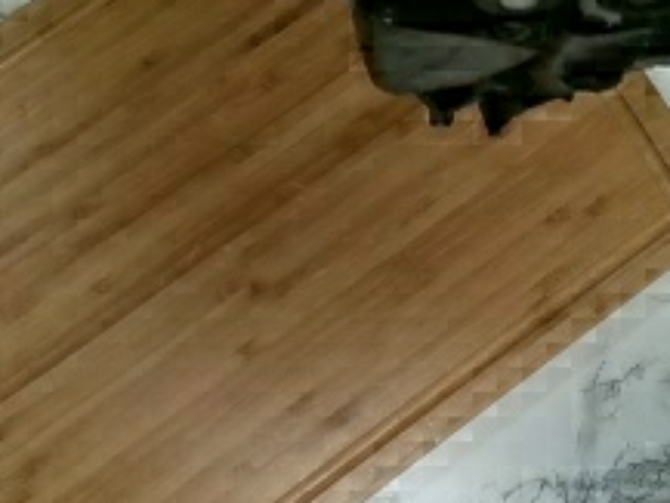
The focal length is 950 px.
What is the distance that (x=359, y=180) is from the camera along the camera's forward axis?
1.515ft

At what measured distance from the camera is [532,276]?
1.487 feet

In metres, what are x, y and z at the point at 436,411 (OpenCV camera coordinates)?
(0.047, 0.075, 0.443)

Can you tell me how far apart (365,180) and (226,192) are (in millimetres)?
67

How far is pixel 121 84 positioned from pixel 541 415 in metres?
0.258

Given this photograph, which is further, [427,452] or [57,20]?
[57,20]

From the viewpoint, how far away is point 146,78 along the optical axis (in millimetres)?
472

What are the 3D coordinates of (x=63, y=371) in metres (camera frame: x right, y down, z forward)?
(-0.127, 0.056, 0.439)

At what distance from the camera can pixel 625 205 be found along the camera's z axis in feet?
1.509

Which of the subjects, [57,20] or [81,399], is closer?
[81,399]

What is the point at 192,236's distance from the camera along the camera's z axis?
0.454 m

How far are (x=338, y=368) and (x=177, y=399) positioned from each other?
2.99 inches

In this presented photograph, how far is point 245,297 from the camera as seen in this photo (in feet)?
1.469

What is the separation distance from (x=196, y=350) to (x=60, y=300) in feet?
0.226

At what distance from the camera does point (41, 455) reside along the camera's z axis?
1.417 ft

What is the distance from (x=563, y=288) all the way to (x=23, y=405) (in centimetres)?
25.8

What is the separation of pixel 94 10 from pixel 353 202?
0.164 meters

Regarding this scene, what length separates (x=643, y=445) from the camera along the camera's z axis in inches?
17.55

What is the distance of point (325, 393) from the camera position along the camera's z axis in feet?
1.444

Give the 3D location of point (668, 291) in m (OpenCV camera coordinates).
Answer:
(0.158, 0.019, 0.458)
